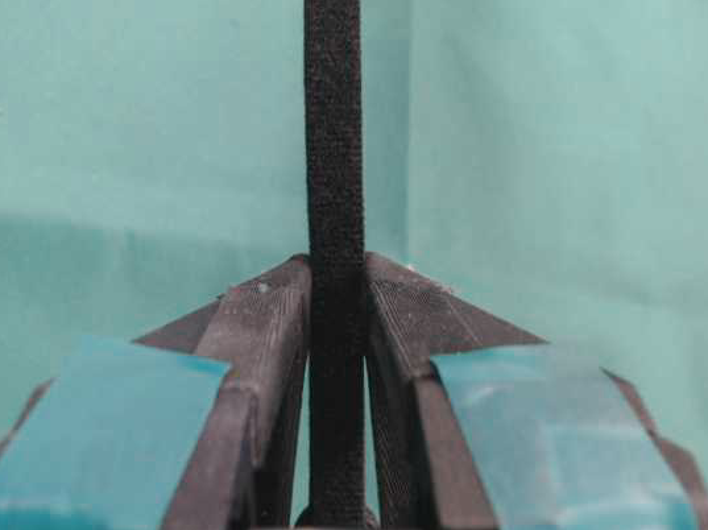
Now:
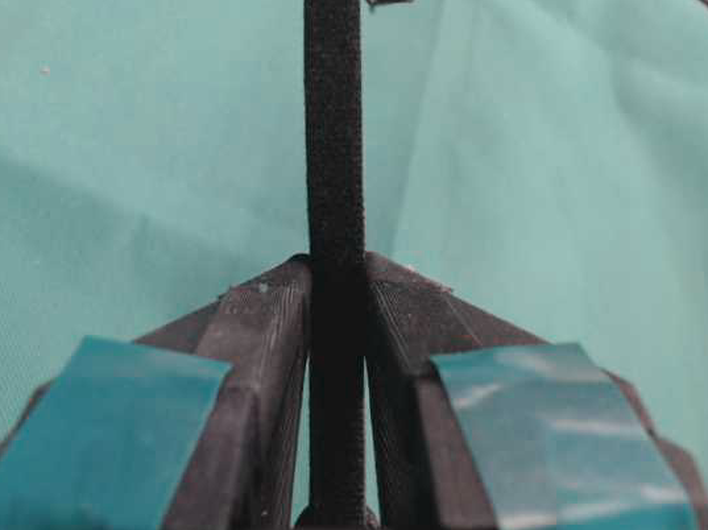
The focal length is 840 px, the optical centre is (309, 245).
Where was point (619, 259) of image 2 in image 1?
[642, 121]
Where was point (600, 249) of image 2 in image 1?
[617, 118]
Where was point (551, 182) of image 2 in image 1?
[545, 60]
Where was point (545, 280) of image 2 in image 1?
[555, 176]
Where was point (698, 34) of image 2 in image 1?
out of view
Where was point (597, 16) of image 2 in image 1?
out of view
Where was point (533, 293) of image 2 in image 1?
[543, 195]
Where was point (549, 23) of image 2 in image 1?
out of view
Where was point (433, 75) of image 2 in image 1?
out of view
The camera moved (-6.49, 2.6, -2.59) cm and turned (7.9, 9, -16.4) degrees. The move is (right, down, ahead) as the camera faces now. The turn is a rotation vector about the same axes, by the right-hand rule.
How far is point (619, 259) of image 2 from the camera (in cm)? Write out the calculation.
In image 1: (642, 121)
Lens distortion: small
Without the rotation = (642, 121) rotated by (-7.9, -9, 16.4) degrees = (502, 315)
Shift in x = 502 - 619 = -117 px
Pixels from centre = 502 - 309 = 193 px
Depth = (focal length * move right - pixels from centre * move ahead) / shift = (840 * (-6.49) - 193 * (-2.59)) / (-117) = (-5451.6 - (-499.87)) / (-117) = -4951.73 / (-117) = 42.3 cm
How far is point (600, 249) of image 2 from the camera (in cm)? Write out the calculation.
In image 1: (617, 118)
Lens distortion: small
Without the rotation = (617, 118) rotated by (-7.9, -9, 16.4) degrees = (481, 306)
Shift in x = 481 - 600 = -119 px
Pixels from centre = 481 - 309 = 172 px
Depth = (focal length * move right - pixels from centre * move ahead) / shift = (840 * (-6.49) - 172 * (-2.59)) / (-119) = (-5451.6 - (-445.48)) / (-119) = -5006.12 / (-119) = 42.1 cm
